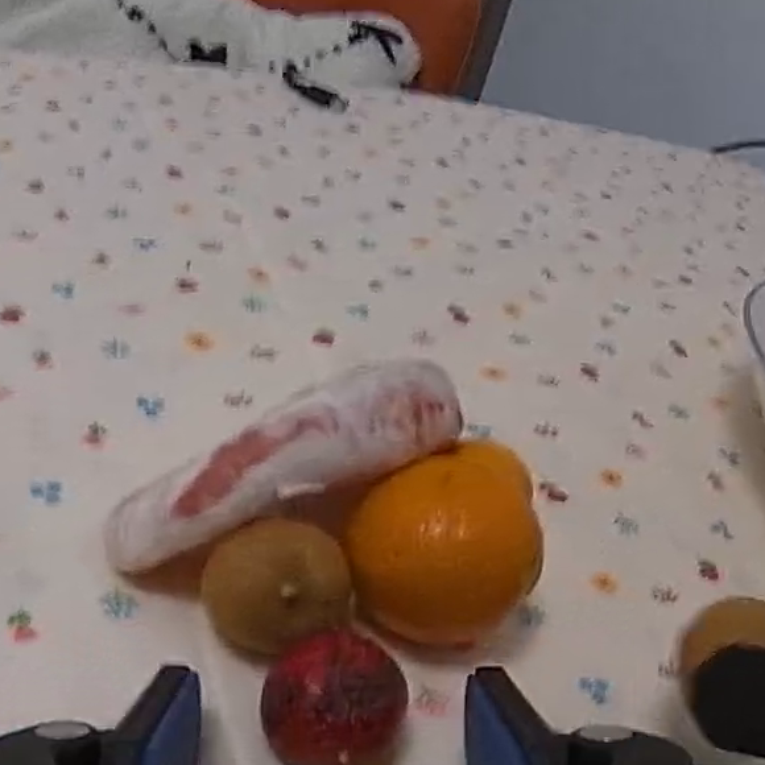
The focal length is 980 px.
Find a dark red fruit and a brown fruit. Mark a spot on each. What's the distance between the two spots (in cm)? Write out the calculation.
Dark red fruit: at (335, 706), depth ≈ 16.0 cm
Brown fruit: at (276, 587), depth ≈ 17.4 cm
Offset in the image plane ≈ 2.1 cm
Depth offset = 17.4 − 16.0 = 1.4 cm
Distance = √(offset in the image plane² + depth offset²) = √(2.1² + 1.4²) = 2.5 cm
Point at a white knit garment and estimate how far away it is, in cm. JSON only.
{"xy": [137, 7], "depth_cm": 75.4}
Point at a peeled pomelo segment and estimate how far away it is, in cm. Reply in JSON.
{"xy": [289, 455], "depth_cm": 18.0}
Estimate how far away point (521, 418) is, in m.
0.28
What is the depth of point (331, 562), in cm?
17.9
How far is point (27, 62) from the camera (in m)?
0.43
